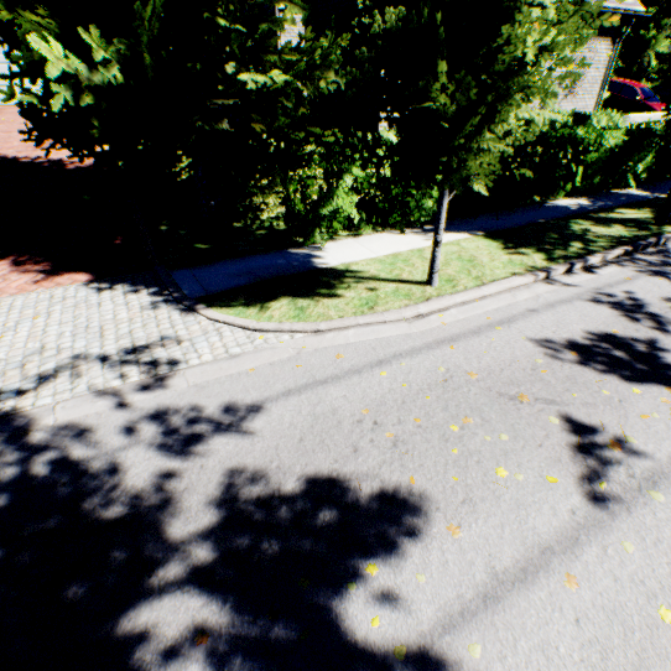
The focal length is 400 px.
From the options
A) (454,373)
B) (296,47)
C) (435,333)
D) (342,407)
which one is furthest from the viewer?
(296,47)

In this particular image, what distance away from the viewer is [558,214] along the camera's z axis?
10.1 meters

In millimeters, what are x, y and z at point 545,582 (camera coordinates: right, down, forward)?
(1557, 1830, 2862)

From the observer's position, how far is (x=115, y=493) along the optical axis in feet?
11.7

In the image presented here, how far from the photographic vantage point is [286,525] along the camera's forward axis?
3.27 metres

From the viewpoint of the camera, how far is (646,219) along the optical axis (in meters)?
9.72

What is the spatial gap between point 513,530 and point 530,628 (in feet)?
2.31

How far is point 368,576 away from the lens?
2.92m

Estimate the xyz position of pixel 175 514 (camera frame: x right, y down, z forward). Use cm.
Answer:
(-135, 151, 337)

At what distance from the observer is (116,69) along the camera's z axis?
5.66 meters

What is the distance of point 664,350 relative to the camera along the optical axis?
207 inches

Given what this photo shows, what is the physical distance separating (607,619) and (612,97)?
85.1ft

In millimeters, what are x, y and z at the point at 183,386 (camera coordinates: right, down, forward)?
(-1777, 607, 4725)

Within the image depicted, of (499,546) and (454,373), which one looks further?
(454,373)

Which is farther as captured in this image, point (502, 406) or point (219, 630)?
point (502, 406)

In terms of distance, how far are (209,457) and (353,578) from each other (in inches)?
69.3

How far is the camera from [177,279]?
23.0ft

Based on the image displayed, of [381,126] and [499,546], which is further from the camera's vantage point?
[381,126]

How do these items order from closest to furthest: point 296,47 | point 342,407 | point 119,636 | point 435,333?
point 119,636
point 342,407
point 435,333
point 296,47

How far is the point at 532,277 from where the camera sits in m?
7.01

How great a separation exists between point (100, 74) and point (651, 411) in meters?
8.51

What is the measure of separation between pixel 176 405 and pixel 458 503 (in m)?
3.11

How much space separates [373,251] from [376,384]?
4.01 metres
